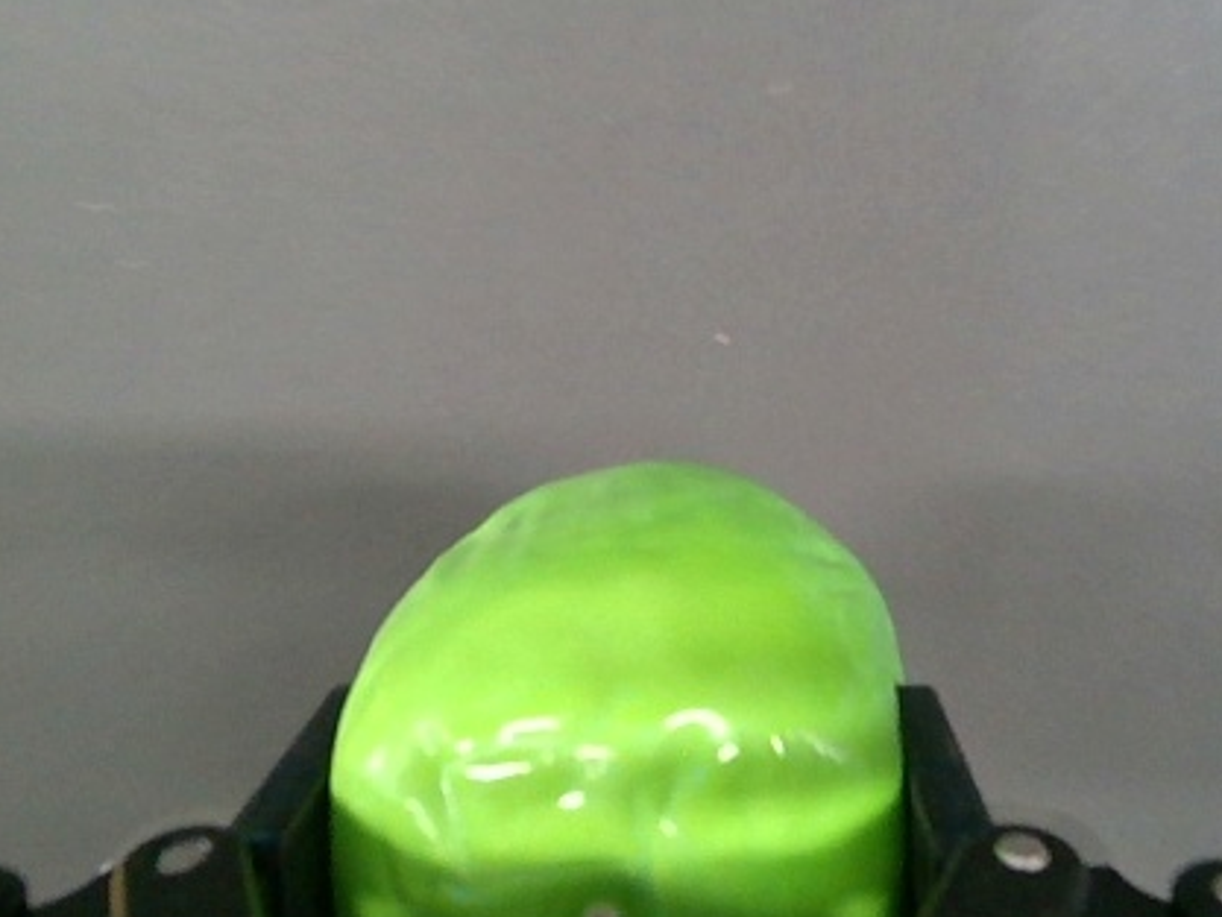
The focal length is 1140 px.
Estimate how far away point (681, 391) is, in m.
0.285
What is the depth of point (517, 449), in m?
0.288
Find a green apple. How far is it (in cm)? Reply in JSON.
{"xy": [613, 757], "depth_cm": 11.6}
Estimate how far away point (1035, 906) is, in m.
0.103
